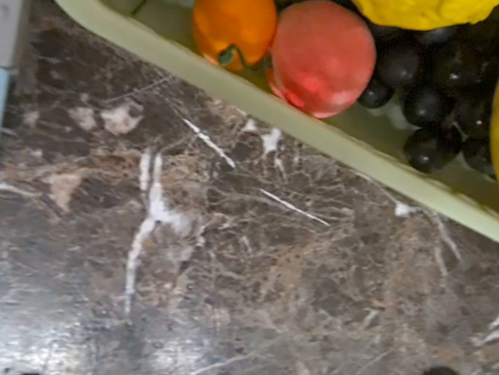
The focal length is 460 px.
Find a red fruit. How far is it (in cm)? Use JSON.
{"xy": [325, 57], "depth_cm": 16.5}
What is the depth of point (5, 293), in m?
0.195
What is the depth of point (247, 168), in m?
0.211
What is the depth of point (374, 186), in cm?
22.8
